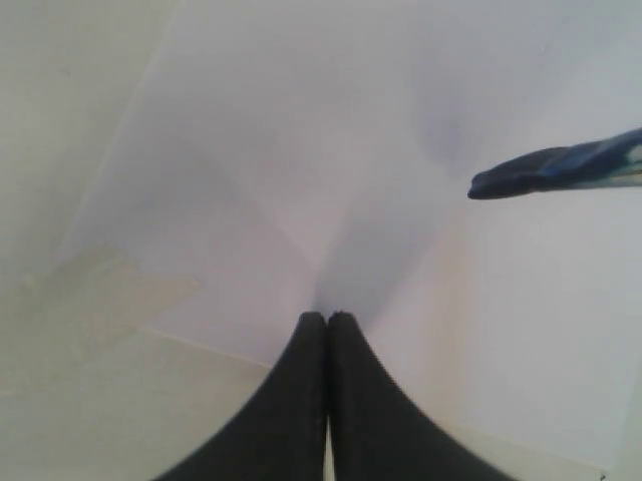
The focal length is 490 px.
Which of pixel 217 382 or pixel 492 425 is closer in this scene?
pixel 217 382

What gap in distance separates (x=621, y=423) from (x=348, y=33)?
0.585 feet

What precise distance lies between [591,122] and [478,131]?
57 millimetres

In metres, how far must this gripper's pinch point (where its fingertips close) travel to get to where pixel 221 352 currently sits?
0.025

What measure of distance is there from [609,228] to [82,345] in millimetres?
181

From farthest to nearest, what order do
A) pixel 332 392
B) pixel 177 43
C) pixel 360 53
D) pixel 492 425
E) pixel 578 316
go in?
1. pixel 578 316
2. pixel 492 425
3. pixel 360 53
4. pixel 177 43
5. pixel 332 392

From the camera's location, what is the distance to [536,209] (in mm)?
169

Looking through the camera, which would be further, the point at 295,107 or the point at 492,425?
the point at 492,425

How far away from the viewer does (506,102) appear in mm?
162

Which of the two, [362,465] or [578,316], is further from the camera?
[578,316]

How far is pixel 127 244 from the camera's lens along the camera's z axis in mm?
107

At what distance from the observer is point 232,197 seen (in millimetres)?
117

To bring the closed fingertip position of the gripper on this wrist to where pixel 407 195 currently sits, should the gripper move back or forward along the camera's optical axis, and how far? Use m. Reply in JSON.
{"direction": "forward", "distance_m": 0.023}

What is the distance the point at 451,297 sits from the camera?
0.150 metres

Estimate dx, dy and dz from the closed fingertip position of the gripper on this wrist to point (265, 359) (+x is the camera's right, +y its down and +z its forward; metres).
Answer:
(-0.015, 0.003, 0.001)

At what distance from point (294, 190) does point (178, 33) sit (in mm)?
45

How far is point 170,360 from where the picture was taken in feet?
0.364

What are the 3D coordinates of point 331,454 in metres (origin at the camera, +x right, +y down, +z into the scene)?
(0.002, 0.047, 0.098)

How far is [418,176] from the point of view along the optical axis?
144mm

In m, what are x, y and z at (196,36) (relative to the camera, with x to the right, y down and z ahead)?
(-0.028, -0.042, 0.114)

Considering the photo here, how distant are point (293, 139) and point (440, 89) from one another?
0.172ft

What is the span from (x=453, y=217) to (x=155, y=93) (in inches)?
3.61

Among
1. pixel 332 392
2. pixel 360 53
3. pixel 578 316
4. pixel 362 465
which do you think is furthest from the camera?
pixel 578 316

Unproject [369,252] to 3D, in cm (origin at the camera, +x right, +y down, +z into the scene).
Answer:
(1.4, 0.9, 13.6)

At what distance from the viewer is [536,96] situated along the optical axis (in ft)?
0.554

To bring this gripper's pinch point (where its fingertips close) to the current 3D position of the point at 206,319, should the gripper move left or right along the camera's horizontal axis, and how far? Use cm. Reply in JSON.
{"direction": "left", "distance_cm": 2.8}

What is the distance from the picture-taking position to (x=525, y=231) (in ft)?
0.545
